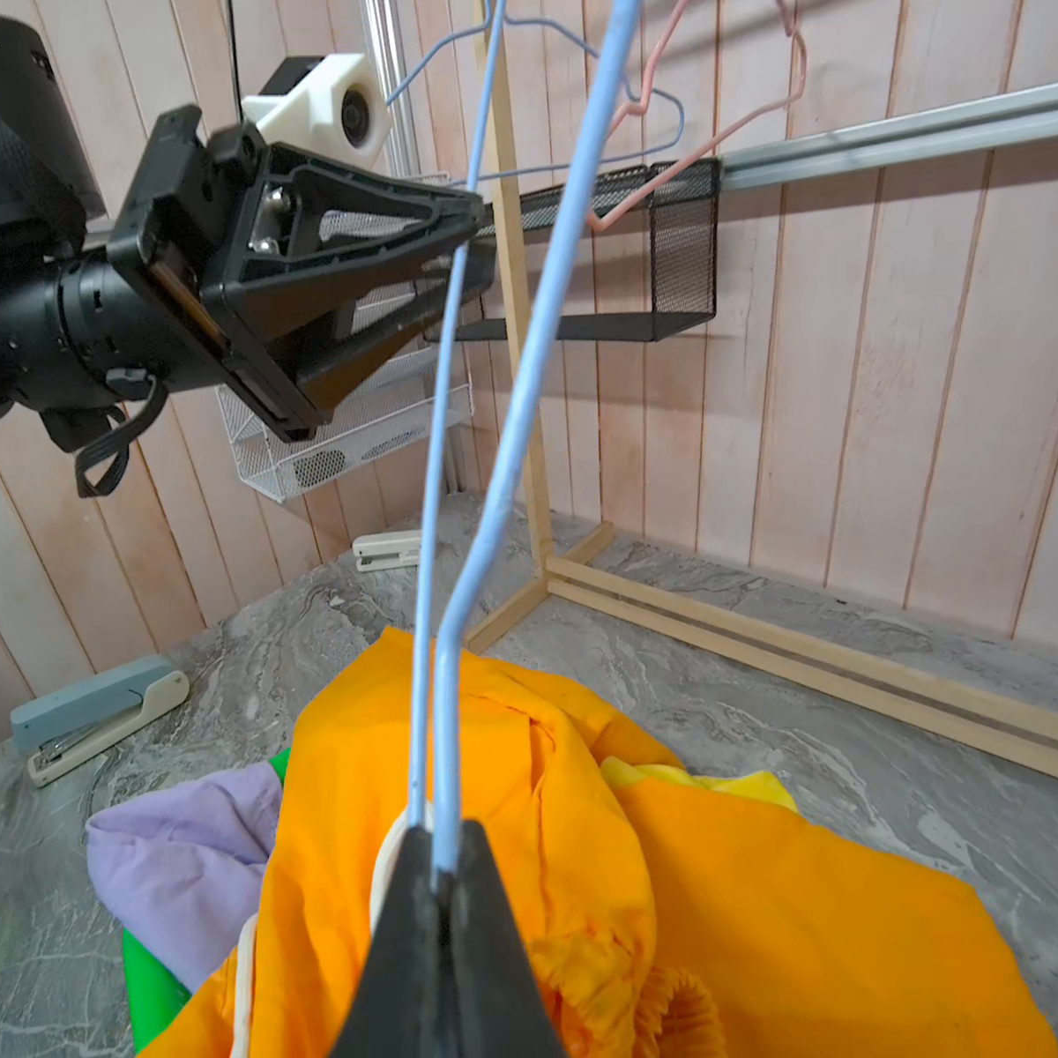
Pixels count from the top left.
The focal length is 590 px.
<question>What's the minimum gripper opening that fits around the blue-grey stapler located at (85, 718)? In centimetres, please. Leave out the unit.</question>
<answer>6.5</answer>
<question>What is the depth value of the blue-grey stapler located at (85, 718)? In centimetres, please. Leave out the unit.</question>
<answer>56.1</answer>
